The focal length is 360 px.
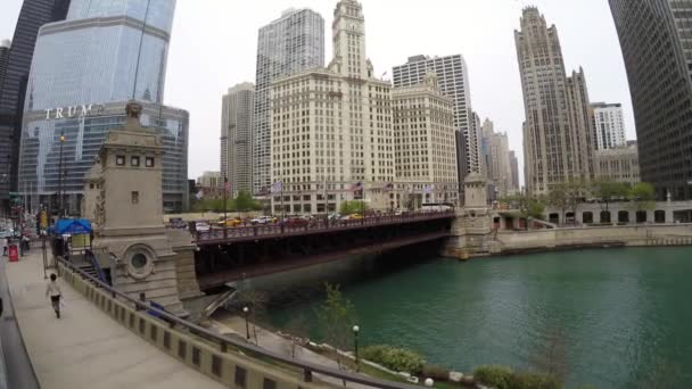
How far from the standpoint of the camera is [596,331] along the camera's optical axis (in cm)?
2858

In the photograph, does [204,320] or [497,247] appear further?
[497,247]

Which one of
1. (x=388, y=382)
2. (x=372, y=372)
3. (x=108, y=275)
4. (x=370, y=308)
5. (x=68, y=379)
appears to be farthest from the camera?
(x=370, y=308)

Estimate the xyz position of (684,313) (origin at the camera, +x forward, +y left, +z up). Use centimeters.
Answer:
(3275, -3078, -1081)

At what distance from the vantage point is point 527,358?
23625mm

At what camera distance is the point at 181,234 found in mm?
27172

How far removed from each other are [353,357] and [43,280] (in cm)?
2184

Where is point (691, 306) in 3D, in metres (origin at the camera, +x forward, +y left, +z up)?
(34.66, -33.23, -10.78)

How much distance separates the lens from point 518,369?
22.3 metres

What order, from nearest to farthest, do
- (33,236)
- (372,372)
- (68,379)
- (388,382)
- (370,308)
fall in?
(388,382) → (68,379) → (372,372) → (370,308) → (33,236)

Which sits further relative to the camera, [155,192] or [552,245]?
[552,245]

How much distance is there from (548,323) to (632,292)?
17.7 m

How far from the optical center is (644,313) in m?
32.8

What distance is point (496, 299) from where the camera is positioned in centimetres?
3981

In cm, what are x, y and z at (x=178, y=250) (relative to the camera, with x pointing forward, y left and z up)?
(2689, 1253, -421)

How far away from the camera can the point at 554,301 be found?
3788 cm

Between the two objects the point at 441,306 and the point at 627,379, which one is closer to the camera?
the point at 627,379

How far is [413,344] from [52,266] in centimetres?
3104

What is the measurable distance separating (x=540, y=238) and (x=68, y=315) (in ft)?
272

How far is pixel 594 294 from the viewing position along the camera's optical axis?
133 feet

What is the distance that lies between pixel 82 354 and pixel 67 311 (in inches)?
279

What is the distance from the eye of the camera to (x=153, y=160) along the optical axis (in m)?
25.1

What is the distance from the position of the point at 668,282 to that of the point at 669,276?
426 cm
